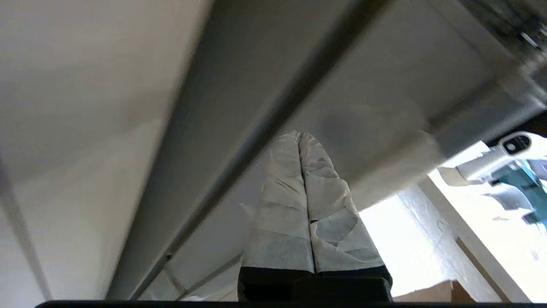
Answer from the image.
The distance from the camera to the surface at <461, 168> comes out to eight hundred thirty-seven millimetres.
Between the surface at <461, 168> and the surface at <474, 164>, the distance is thirty-three millimetres.
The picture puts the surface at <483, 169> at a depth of seven hundred ninety-six millimetres.
